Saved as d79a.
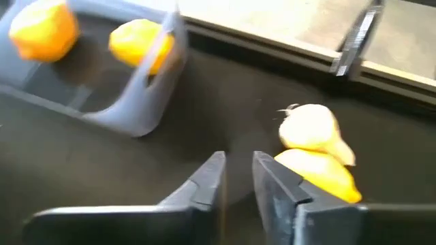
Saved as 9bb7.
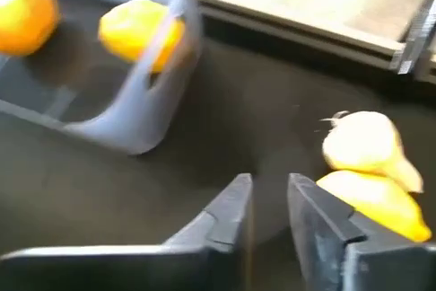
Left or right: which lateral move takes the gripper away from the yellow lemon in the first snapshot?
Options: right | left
right
